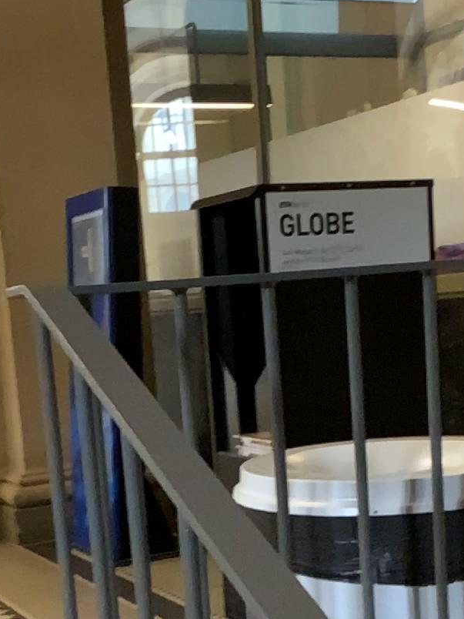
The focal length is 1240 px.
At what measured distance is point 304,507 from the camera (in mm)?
1628

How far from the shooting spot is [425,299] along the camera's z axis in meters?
2.34

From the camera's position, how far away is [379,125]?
4.55 meters

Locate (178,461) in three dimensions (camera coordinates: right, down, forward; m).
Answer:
(-0.04, 0.11, 0.93)

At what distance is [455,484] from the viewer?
1622 millimetres

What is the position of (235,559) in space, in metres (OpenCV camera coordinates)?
(0.00, 0.17, 0.82)

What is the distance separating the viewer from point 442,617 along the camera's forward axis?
1.59 m

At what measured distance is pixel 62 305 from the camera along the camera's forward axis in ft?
3.93

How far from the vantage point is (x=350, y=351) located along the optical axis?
3.00 meters

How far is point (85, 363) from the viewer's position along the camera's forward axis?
42.5 inches

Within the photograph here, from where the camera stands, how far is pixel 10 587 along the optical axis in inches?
174
